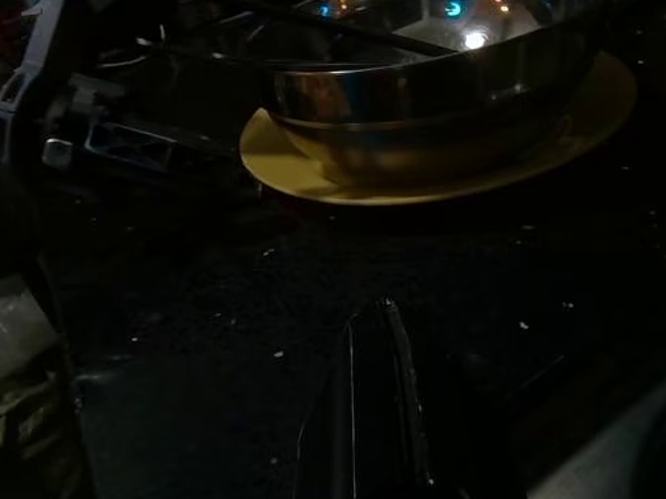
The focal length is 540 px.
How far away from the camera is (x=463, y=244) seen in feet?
0.728

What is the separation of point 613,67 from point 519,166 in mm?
98

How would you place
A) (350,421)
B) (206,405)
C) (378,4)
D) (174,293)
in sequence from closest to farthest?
(350,421), (206,405), (174,293), (378,4)

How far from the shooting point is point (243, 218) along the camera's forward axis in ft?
0.894

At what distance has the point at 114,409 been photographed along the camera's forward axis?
0.626 ft

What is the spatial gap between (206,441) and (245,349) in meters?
0.039

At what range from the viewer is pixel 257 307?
0.218 metres

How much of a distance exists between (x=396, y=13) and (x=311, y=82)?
12.1 centimetres

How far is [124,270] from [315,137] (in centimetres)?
11.5

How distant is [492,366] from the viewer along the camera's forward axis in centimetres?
17.3

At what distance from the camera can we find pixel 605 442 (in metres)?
0.158

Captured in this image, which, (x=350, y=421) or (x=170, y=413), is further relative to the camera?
(x=170, y=413)

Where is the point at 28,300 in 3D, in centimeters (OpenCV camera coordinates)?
(-56.3, 9.3, 97.5)

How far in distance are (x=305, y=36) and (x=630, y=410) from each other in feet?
0.761

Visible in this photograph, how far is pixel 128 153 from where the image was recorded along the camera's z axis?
245 mm

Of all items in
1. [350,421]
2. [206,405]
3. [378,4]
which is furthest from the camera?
[378,4]

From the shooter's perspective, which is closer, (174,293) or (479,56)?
(479,56)

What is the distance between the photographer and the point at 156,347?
212 millimetres

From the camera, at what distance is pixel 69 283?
10.11 inches

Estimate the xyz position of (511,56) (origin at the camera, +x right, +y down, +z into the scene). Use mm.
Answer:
(67, -73, 192)

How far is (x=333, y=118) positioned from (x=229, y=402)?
118mm

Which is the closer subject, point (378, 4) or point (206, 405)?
point (206, 405)

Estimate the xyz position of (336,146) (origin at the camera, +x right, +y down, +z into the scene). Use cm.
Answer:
(0.2, -4.6, 22.8)
